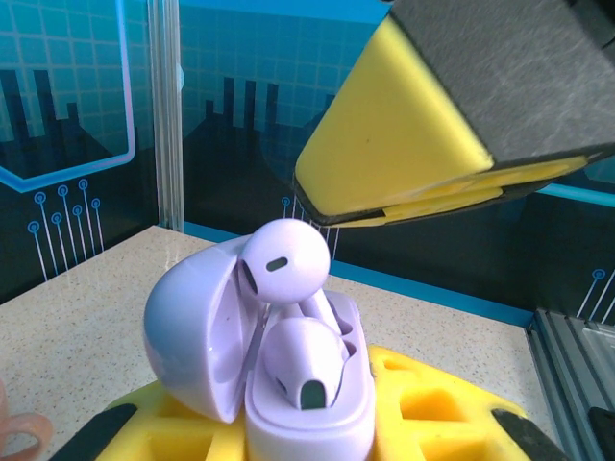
Query: Which would the camera see as farther away: the point at (405, 200) or the open lilac case located at (309, 437)?
Result: point at (405, 200)
Query: Which would the camera see as farther away: the point at (146, 240) or the point at (268, 341)?
Result: point at (146, 240)
Query: Which would the camera see as farther away: the point at (577, 344) or the point at (199, 83)?
Result: point at (199, 83)
Query: Which would the camera see as farther away: the point at (598, 337) or the point at (449, 163)?
Result: point at (598, 337)
Query: What's the length of the vector from the point at (405, 200) to the open lilac case located at (309, 437)? Answer in centimetres.
Result: 5.1
